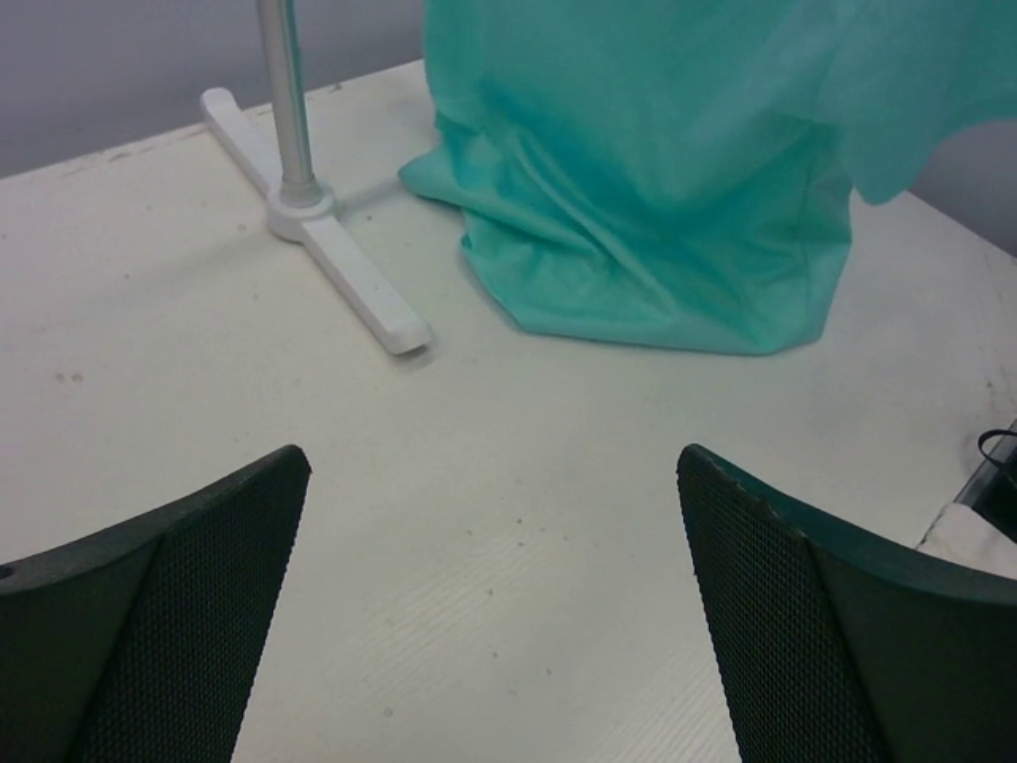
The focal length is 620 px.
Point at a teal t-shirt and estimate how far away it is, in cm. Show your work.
Pixel: (652, 159)
Edge pixels: (402, 177), (914, 177)
Span in the image = 914 - 402 = 512 px
Real span ~ 40.7 cm
Distance = focal length * real span / span in the image = 620 * 40.7 / 512 = 49.3 cm
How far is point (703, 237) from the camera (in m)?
0.540
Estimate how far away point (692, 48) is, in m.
0.441
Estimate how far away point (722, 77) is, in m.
0.439
